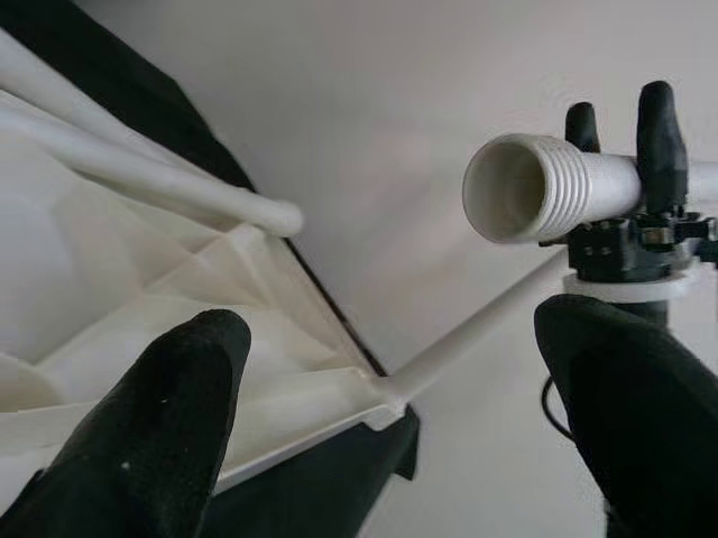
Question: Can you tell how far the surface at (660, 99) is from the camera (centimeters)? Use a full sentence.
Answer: From the lens, the surface at (660, 99) is about 26.0 centimeters away.

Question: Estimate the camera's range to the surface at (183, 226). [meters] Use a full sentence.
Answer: The depth of the surface at (183, 226) is 0.479 meters.

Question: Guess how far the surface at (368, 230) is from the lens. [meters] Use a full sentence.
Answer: In this image, the depth of the surface at (368, 230) is roughly 0.834 meters.

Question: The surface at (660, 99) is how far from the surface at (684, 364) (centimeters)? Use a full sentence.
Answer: The vector from the surface at (684, 364) to the surface at (660, 99) has a length of 25.5 centimeters.

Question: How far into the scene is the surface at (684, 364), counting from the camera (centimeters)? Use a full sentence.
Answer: From the viewpoint of this photo, the surface at (684, 364) is 6.6 centimeters away.

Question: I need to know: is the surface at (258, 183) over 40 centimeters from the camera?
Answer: yes

